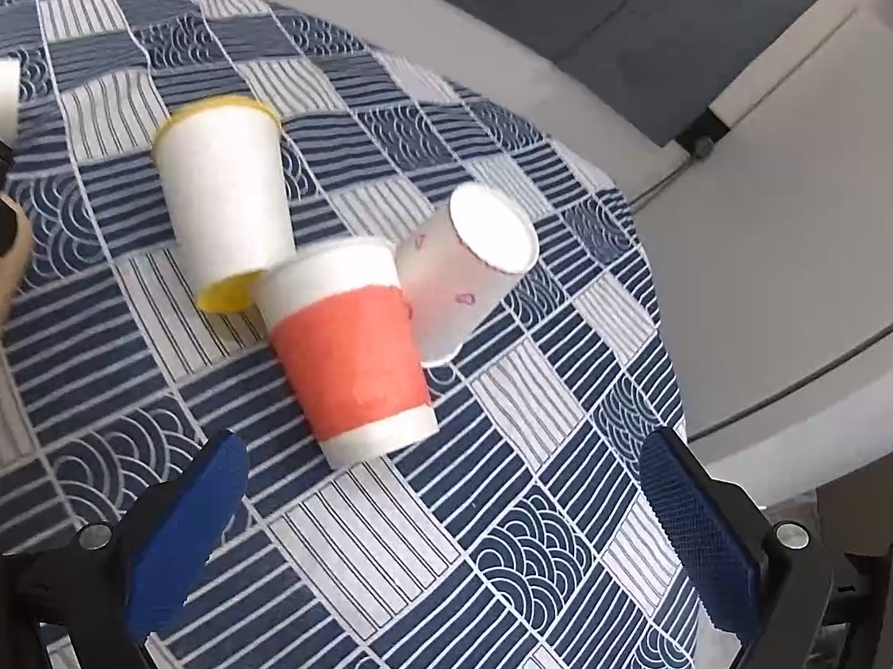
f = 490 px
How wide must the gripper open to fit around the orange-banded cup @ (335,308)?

6 cm

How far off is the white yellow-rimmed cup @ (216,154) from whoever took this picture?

20 cm

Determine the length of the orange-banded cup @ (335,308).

9 cm

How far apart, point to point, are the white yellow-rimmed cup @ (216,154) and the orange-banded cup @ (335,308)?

9 cm

